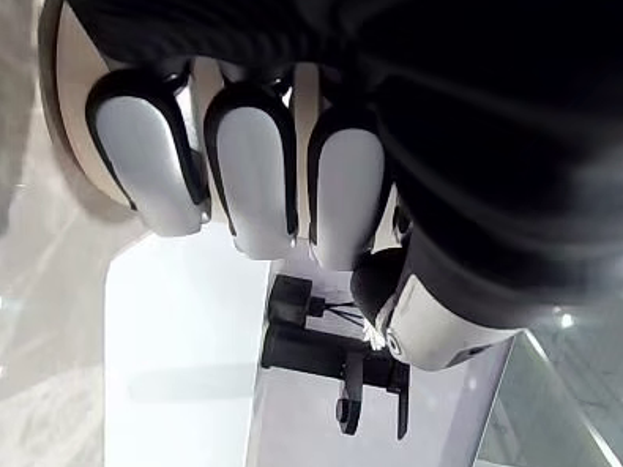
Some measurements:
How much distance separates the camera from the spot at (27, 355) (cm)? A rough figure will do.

~13 cm

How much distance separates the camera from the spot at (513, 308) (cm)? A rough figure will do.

~7 cm

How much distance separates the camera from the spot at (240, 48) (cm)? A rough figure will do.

~8 cm

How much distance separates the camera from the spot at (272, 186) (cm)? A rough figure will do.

~10 cm

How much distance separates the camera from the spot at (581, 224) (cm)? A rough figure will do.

~6 cm

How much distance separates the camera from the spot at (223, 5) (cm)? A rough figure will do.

~7 cm

